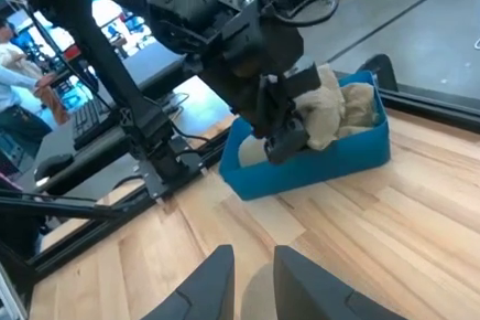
Compute the depth of the beige hat near (329, 108) in camera coordinates. (in centimetres) Round it. Answer in JSON. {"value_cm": 46}
Is the beige hat near (329, 108) to the gripper's left or to its right? Answer in JSON. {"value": "right"}
